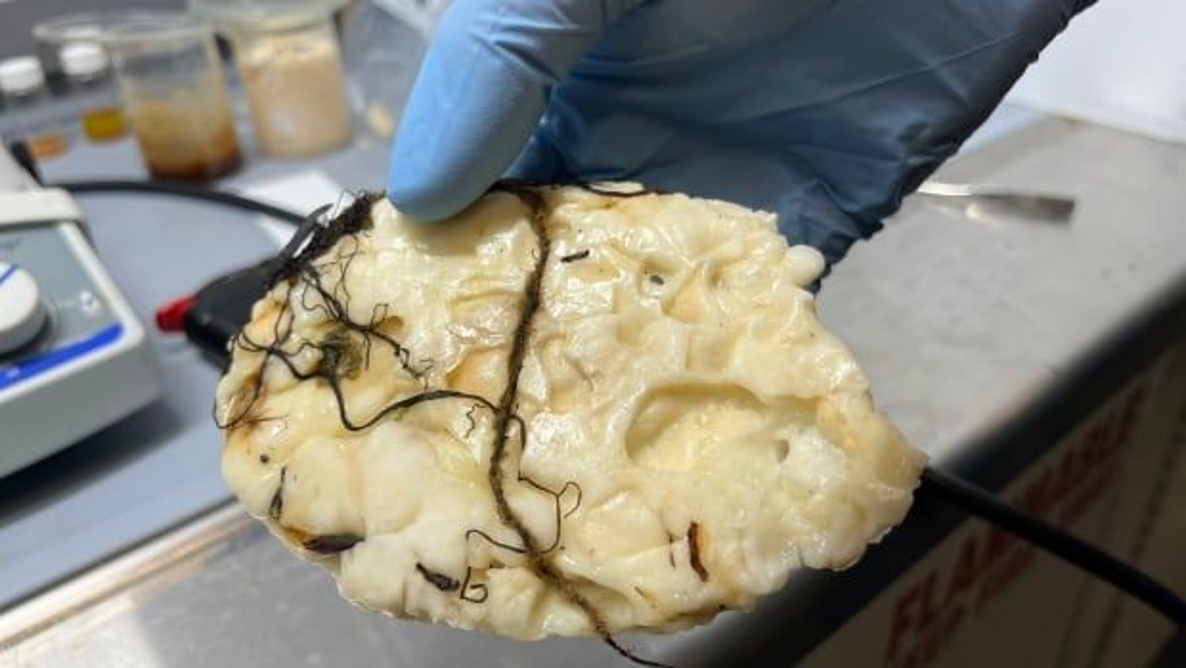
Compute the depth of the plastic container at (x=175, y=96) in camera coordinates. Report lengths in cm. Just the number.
74.1
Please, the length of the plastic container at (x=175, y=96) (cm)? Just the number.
9.5
